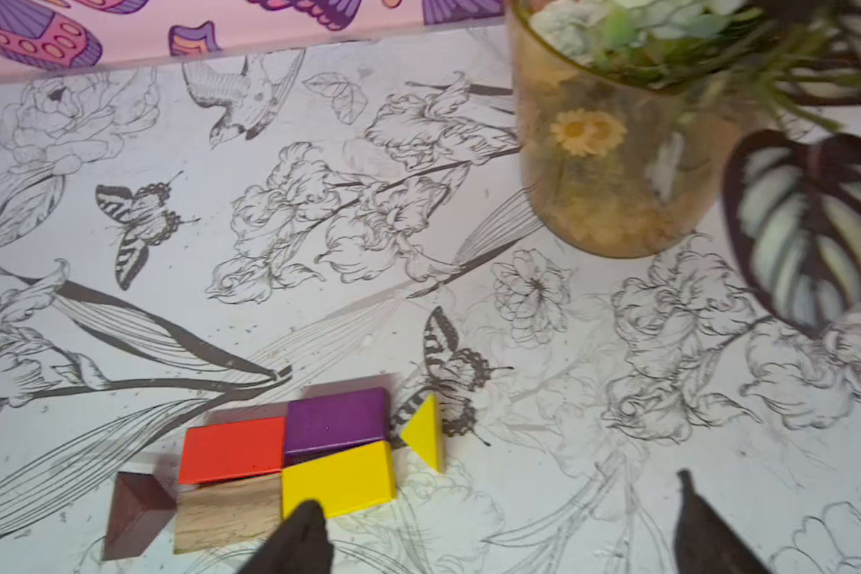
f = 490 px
From the camera's view, does putting your hand on the right side of the building blocks and pushing move the building blocks toward the flower vase? Answer in JSON.
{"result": "no"}
To push the building blocks closer to the flower vase, which way in the camera image should the gripper shove it, left or right? Answer in JSON.
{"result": "right"}
